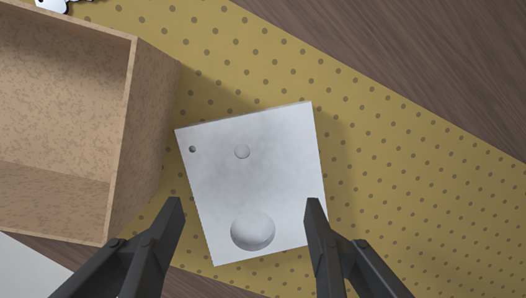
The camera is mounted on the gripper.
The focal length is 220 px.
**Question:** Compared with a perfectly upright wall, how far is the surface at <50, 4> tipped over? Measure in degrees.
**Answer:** 90°.

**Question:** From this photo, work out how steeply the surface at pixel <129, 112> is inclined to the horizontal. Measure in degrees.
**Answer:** 89°.

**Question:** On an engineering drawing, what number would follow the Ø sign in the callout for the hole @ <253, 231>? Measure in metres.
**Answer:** 0.04 m.

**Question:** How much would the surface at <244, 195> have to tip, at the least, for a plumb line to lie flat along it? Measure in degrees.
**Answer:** 90°.

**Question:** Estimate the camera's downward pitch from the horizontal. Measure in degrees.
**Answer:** 77°.

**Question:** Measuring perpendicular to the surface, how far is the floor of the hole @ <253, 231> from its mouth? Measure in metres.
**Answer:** 0.01 m.

